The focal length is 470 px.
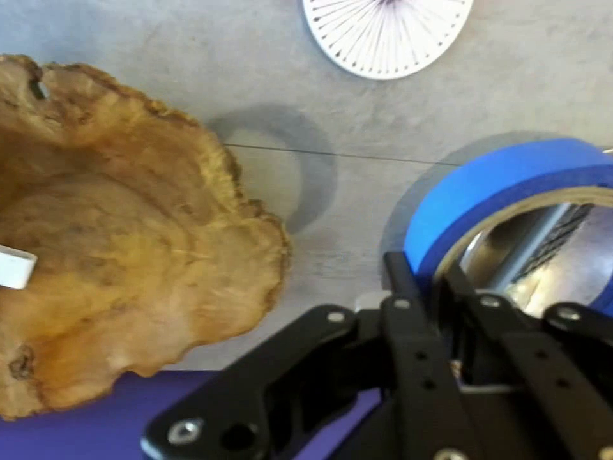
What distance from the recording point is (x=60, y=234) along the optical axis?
0.344 metres

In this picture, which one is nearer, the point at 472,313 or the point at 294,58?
the point at 472,313

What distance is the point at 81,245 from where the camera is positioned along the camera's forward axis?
0.350 metres

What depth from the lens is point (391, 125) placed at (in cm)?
33.0

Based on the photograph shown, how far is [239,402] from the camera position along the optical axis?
91 mm

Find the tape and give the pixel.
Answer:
(509, 172)

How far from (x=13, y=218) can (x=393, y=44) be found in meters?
0.280

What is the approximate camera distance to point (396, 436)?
0.083 metres

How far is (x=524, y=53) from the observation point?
312 millimetres

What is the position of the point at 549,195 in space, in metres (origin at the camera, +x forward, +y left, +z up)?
(0.135, -0.072, 0.010)

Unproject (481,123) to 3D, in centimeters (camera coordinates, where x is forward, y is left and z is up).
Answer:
(33.5, -12.7, 7.8)

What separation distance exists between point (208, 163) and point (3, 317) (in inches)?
8.21

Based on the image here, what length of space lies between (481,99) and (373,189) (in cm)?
10.0

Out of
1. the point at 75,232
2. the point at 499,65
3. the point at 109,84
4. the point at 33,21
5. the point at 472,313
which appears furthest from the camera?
the point at 75,232

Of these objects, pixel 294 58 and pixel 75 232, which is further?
pixel 75 232

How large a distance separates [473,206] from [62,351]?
1.128ft

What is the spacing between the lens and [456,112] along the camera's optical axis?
0.329 meters

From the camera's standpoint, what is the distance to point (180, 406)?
0.092 m
